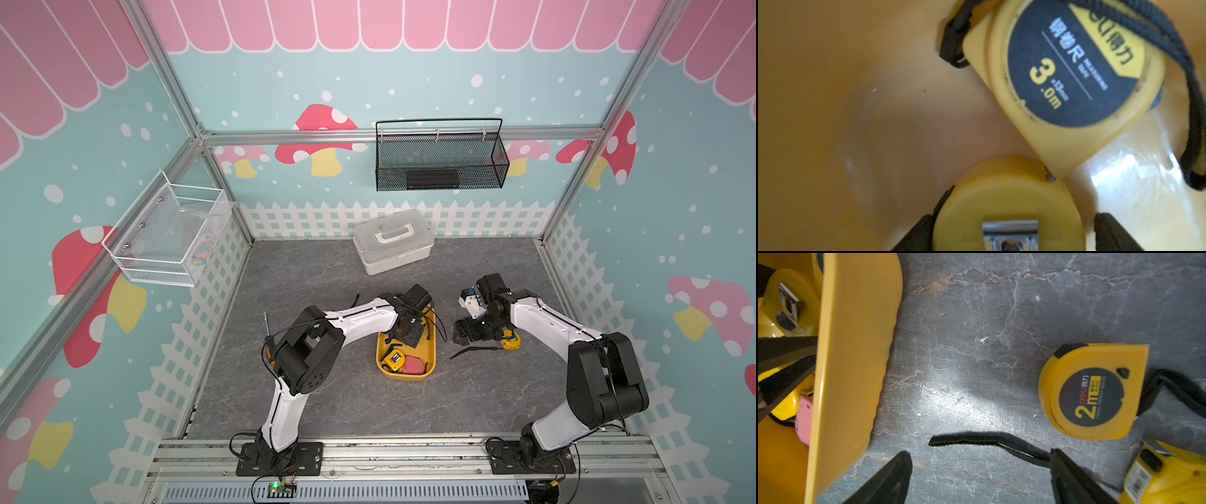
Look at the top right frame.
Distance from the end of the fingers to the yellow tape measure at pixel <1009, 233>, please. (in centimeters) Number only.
1.7
